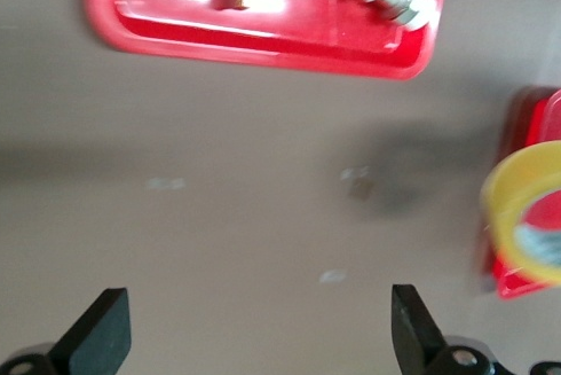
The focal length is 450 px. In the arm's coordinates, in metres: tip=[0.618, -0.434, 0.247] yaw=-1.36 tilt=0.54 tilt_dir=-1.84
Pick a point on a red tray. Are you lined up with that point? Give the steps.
Red tray: pixel (145, 9)
Where the gripper would land: (139, 118)
Error right in the image ≈ 0.016 m
Error up in the image ≈ 0.089 m
Image right, in the arm's axes = (cos(yaw), sin(yaw)) = (cos(-1.36), sin(-1.36)) = (0.209, -0.978)
Image up, in the arm's axes = (-sin(yaw), cos(yaw)) = (0.978, 0.209)
Move = error right · image right + error up · image up = 0.016 · (0.209, -0.978) + 0.089 · (0.978, 0.209) = (0.090, 0.003) m
New position = tip + move = (0.618, -0.434) + (0.090, 0.003) = (0.708, -0.431) m
Length of the move = √(0.090² + 0.003²) = 0.090 m
Lined up (within 0.02 m)? 0.090 ≥ 0.02, so no
